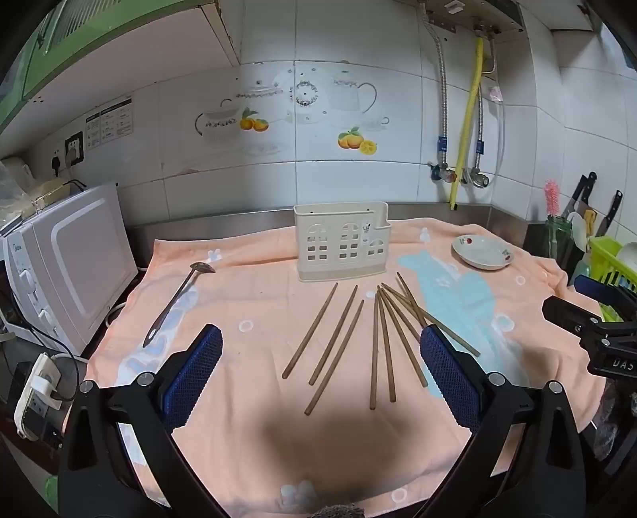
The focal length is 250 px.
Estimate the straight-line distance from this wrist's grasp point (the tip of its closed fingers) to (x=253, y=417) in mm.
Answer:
196

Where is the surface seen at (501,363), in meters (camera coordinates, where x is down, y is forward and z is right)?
(0.162, 0.273, 0.276)

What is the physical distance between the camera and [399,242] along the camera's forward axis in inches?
25.17

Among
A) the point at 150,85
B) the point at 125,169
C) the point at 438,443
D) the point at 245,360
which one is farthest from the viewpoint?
the point at 125,169

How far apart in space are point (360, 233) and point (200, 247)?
378 mm

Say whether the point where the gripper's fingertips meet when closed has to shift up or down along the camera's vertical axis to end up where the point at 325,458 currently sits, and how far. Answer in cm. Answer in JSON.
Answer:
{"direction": "down", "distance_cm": 17.2}

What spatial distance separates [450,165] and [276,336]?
2.095 feet

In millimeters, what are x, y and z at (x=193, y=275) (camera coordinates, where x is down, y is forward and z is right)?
(40, 479, -276)

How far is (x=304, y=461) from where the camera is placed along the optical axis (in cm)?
18.6

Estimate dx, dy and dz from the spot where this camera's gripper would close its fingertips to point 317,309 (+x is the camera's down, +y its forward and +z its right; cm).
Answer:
(5.4, 28.9, -0.6)

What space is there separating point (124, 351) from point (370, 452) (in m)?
0.39

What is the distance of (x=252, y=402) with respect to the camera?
0.819ft

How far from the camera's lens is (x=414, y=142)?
0.56 m

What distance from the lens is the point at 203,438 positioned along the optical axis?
0.19 meters

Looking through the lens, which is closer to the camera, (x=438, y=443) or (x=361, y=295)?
(x=438, y=443)

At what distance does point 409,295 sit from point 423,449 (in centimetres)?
29.2

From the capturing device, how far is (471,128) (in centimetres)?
53.4

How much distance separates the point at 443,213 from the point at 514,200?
27.1 centimetres

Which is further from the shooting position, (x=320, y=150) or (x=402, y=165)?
(x=402, y=165)

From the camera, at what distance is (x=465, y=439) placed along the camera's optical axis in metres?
0.19

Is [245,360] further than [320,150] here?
No

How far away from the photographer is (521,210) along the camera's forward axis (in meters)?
0.56

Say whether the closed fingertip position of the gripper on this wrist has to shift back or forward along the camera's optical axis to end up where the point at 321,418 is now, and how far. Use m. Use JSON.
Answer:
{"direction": "forward", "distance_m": 0.105}

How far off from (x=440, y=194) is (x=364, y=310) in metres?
0.45

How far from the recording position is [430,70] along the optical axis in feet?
1.54

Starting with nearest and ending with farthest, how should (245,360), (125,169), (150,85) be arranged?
(245,360) < (150,85) < (125,169)

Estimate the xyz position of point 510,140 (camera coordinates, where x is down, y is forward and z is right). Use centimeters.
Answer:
(-36.3, 52.2, 58.7)
